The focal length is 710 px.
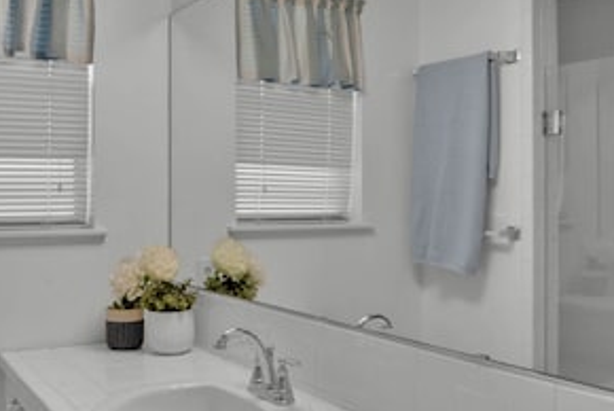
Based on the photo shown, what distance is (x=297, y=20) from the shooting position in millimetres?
2042

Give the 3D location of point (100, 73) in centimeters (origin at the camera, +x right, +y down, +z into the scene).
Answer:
(-73, -47, 245)

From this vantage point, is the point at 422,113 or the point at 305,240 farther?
the point at 305,240

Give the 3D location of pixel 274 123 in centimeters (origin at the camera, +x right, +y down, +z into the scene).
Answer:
(-10, -25, 217)

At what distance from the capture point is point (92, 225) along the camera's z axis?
246 centimetres

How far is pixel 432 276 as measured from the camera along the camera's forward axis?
1621mm

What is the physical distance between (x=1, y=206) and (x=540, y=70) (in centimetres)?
173

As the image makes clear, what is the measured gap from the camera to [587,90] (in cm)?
132

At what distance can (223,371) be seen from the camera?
209cm

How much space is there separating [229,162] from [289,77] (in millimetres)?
388

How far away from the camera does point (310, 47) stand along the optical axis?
78.8 inches

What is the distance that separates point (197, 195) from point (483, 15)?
1.26 meters

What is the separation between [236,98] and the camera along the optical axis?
2298 mm

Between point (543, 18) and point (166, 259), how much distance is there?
140 centimetres

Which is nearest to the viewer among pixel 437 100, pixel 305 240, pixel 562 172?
pixel 562 172

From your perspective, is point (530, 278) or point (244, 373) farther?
point (244, 373)

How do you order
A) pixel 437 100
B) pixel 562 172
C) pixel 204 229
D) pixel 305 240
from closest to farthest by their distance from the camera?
pixel 562 172 < pixel 437 100 < pixel 305 240 < pixel 204 229

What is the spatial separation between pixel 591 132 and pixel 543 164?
4.6 inches

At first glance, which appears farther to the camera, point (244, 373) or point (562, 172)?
point (244, 373)

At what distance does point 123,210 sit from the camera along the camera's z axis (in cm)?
251

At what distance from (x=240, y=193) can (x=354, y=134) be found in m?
0.58

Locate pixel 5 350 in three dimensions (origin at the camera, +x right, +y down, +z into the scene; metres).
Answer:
(-1.00, 0.48, 2.29)

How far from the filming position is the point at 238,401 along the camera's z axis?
6.03 ft
